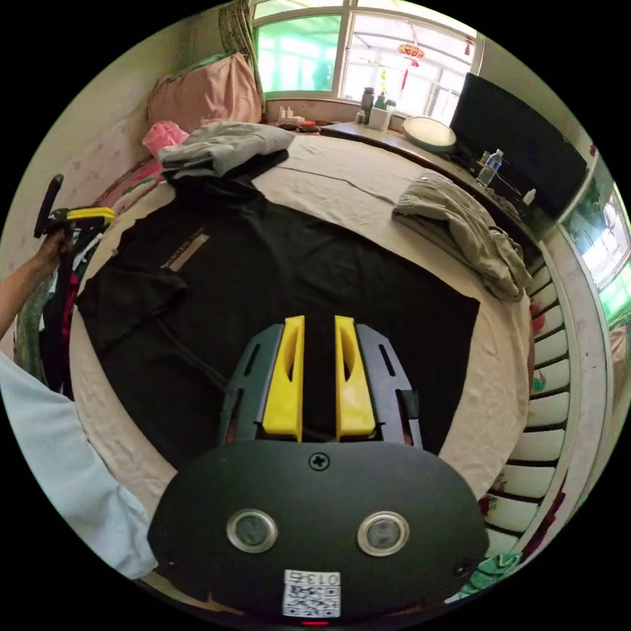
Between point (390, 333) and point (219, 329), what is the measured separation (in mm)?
243

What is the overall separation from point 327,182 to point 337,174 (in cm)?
7.1

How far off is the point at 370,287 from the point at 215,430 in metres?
0.30

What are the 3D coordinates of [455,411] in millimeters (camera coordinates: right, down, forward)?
(214, 140, 215)

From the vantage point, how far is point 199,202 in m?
0.32

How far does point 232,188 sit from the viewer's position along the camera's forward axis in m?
0.32

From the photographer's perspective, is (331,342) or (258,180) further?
(258,180)

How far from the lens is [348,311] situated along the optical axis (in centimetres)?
26.0

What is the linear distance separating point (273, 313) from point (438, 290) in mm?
289

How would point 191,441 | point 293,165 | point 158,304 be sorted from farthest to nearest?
point 293,165 → point 158,304 → point 191,441

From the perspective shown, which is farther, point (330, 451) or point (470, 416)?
point (470, 416)

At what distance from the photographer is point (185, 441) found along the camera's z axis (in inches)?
6.83

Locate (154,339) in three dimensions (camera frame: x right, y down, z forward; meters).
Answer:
(-0.254, 0.029, 0.220)

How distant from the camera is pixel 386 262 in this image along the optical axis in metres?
0.30

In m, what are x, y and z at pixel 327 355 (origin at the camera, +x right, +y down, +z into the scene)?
(0.013, 0.045, 0.234)

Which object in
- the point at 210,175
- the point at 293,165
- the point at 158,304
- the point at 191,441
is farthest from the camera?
the point at 293,165

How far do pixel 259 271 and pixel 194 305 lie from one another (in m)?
0.11

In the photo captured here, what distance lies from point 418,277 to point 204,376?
37.6 cm

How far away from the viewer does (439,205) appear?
1.020 ft

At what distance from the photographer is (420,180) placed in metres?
0.35

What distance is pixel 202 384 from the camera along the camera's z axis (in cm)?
20.6

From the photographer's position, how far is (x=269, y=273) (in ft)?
0.90

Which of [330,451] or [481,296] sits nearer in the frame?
[330,451]
